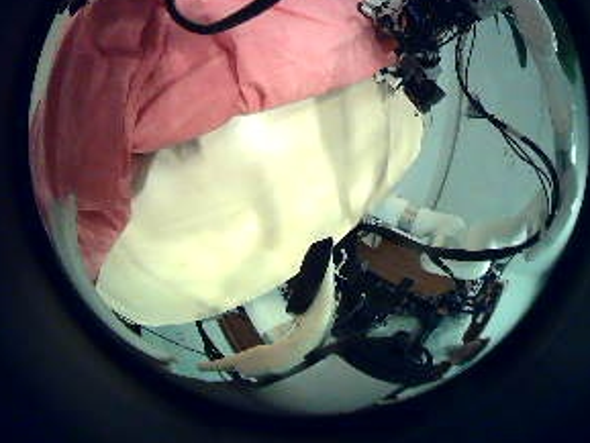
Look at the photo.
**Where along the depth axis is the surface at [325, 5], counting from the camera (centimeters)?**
Roughly 4.7 cm.

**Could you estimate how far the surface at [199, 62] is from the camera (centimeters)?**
That's 5.4 cm.

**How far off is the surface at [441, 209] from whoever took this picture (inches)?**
Depth: 41.9 in.

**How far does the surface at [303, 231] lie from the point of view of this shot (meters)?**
Approximately 0.292 m.

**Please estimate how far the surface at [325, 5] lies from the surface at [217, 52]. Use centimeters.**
15.2 cm or so.

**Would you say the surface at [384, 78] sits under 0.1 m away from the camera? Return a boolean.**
false

